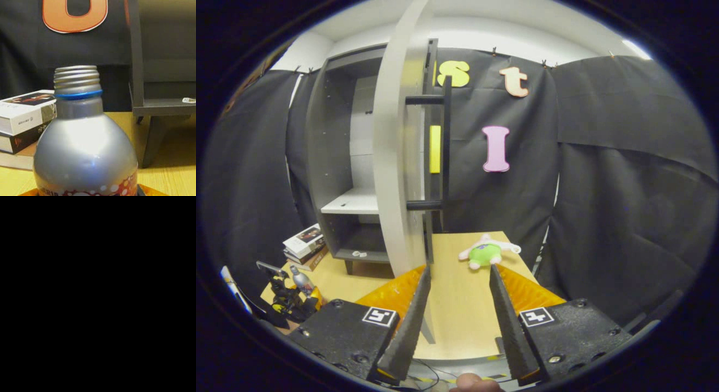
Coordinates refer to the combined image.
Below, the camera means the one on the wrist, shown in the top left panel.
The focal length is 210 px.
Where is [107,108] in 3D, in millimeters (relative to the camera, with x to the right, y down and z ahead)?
(36, 45, 750)

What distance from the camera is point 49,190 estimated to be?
0.094 metres

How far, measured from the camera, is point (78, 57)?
0.727m

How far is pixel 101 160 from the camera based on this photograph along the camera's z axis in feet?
0.307

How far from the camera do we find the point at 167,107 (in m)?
0.290

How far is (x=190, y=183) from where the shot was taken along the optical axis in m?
0.287

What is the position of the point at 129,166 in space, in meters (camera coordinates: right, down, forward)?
(0.017, 0.041, 0.102)

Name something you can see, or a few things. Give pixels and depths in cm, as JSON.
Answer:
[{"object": "bottle", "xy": [84, 174], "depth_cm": 9.0}]

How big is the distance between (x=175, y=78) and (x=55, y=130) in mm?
482

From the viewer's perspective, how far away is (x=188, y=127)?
0.517 metres

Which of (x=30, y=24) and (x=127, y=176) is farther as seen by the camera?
(x=30, y=24)

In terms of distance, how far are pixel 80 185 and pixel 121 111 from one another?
25.80 inches

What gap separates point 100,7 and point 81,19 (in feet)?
0.291

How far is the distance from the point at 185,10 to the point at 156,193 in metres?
0.358

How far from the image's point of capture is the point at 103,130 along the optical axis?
10.4 cm

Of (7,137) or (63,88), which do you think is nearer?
(63,88)

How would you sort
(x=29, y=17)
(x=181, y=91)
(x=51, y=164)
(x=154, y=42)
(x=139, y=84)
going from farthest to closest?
(x=29, y=17)
(x=154, y=42)
(x=181, y=91)
(x=139, y=84)
(x=51, y=164)

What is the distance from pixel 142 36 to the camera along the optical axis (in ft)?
1.633
